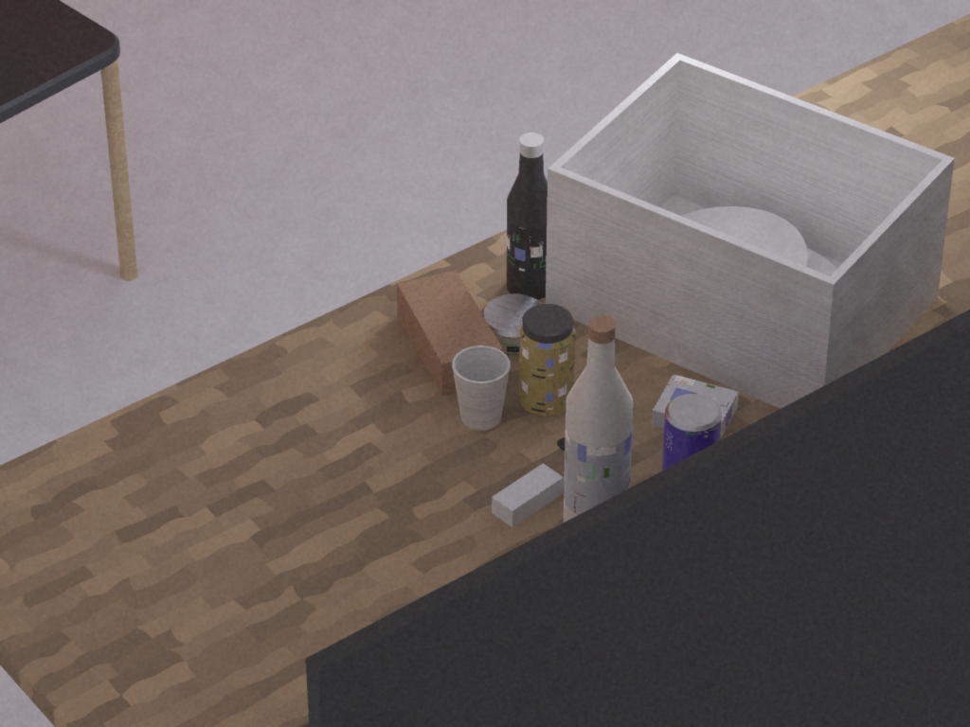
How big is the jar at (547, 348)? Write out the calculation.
Physical size ~ 14.0 cm
Edges: (547, 304), (547, 416)
Size in pixels = 416 - 304 = 112 px
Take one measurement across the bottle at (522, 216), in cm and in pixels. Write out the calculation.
Physical size ~ 4.9 cm
Edges: (507, 216), (546, 216)
Size in pixels = 546 - 507 = 39 px
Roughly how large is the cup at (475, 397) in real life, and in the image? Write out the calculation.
Physical size ~ 10.1 cm
Edges: (470, 427), (484, 345)
Size in pixels = sqrt((484 - 470)**2 + (427 - 345)**2) = 83 px
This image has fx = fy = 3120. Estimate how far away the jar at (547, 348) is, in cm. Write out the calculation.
Distance from the camera = focal length * physical size / size in pixels = 3120 * 14.0 / 112 = 390.0 cm
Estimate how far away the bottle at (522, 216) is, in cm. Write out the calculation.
Distance from the camera = focal length * physical size / size in pixels = 3120 * 4.9 / 39 = 392.0 cm
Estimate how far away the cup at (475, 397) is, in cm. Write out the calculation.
Distance from the camera = focal length * physical size / size in pixels = 3120 * 10.1 / 83 = 379.7 cm
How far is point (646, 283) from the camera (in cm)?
382.6
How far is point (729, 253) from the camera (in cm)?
371.4
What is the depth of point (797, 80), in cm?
554.0
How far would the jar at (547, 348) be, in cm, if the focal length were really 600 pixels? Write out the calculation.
Distance from the camera = focal length * physical size / size in pixels = 600 * 14.0 / 112 = 75.0 cm
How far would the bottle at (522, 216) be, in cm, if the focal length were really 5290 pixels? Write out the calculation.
Distance from the camera = focal length * physical size / size in pixels = 5290 * 4.9 / 39 = 664.6 cm
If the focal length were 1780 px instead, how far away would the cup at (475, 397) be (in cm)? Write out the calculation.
Distance from the camera = focal length * physical size / size in pixels = 1780 * 10.1 / 83 = 216.6 cm
